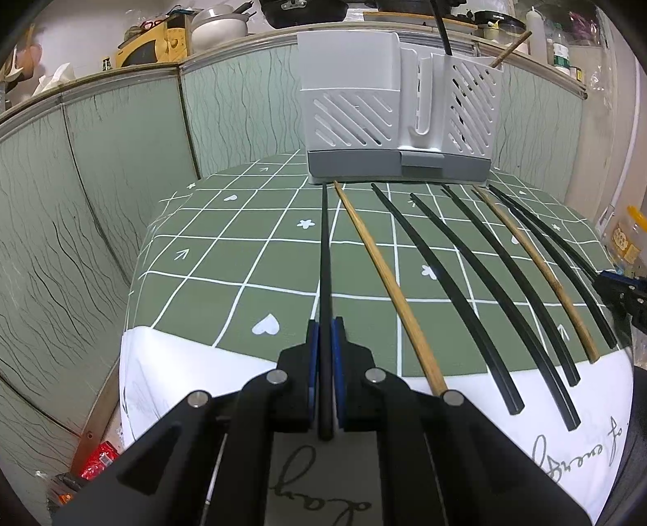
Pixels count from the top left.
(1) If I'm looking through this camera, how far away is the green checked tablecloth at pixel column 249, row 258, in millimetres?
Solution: The depth is 180 mm.
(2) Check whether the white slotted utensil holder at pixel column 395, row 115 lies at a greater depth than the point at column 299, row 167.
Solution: nope
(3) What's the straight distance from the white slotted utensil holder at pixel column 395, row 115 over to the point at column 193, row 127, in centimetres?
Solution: That's roughly 75.0 cm.
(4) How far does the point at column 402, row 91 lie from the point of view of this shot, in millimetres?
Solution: I'd estimate 214 mm.
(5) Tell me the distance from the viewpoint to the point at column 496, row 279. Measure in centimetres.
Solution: 14.7 cm.
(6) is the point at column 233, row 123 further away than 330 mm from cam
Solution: yep
